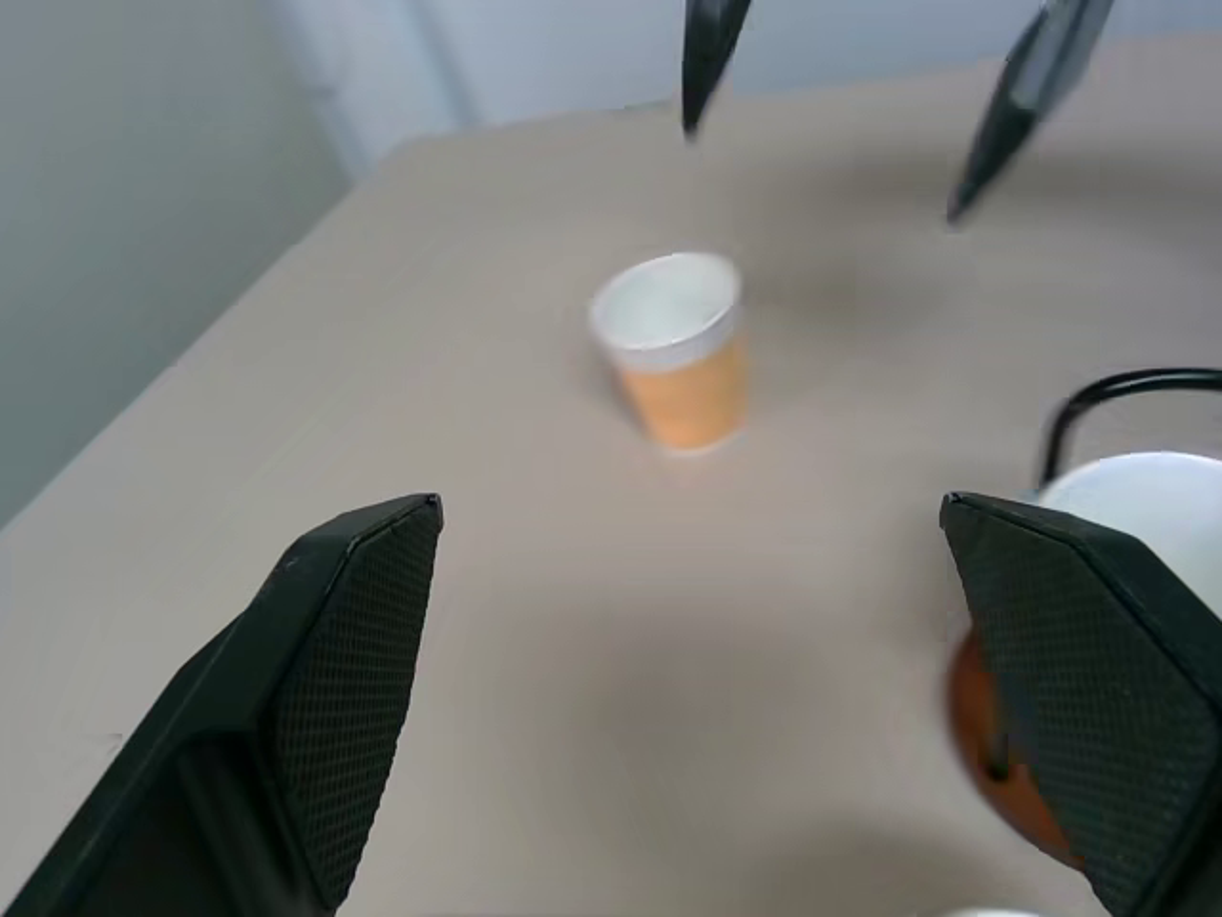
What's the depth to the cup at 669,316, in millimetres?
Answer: roughly 358mm
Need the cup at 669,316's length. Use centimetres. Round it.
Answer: roughly 10cm
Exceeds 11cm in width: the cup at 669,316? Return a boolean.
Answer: false
